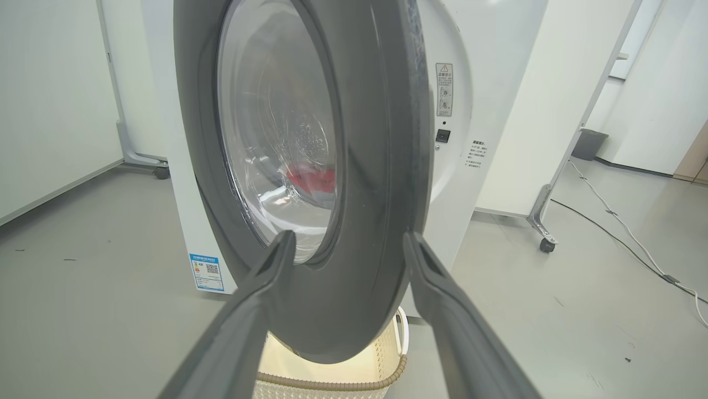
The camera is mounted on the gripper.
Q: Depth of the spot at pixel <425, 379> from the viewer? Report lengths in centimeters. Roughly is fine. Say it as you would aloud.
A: fifty-seven centimetres
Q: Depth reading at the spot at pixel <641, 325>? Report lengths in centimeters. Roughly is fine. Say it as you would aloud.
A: eighty centimetres
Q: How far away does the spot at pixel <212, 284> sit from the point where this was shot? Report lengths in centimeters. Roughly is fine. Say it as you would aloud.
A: sixty-four centimetres
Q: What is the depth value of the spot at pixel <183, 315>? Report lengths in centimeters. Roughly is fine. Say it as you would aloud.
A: sixty-two centimetres
